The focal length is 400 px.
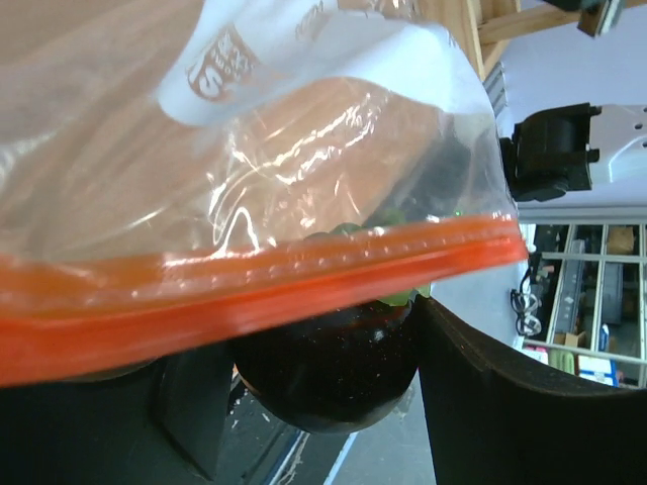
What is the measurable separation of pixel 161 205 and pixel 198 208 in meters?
0.017

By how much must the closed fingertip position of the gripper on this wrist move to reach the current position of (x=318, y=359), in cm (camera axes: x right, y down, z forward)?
(-0.2, 1.4, -3.6)

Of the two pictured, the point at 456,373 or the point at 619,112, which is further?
the point at 619,112

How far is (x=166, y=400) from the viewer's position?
0.077 m

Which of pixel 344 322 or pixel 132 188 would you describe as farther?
pixel 132 188

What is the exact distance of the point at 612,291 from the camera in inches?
162.00

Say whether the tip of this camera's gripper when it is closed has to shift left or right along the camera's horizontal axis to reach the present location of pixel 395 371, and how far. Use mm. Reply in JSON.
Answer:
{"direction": "right", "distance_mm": 21}

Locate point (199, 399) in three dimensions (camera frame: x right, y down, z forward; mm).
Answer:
(-32, 38, 97)

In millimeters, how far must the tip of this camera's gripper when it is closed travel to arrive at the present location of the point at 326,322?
34

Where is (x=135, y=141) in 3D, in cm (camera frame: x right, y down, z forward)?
(-8.6, -4.6, 17.4)

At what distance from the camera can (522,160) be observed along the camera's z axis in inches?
15.92

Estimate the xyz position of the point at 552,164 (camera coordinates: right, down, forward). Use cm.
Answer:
(21.8, -8.0, 38.2)

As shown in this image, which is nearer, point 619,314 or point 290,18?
point 290,18

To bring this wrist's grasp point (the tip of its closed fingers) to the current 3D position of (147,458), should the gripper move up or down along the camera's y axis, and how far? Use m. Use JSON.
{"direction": "down", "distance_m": 0.021}

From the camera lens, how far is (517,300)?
76.3cm

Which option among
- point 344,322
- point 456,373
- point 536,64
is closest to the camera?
point 456,373

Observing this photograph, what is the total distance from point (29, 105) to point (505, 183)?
1.340 ft

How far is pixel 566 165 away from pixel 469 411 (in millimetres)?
368

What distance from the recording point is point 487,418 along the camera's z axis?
75 mm

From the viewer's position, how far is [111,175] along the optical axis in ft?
0.545

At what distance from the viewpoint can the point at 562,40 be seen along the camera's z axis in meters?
0.614

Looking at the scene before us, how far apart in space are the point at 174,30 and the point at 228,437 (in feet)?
0.709

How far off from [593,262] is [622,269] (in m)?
0.284

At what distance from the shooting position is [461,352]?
0.293ft

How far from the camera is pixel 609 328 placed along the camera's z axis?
3881 millimetres

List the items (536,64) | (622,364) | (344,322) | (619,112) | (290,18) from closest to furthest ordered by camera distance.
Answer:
(344,322), (290,18), (619,112), (536,64), (622,364)

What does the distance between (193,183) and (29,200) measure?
65 mm
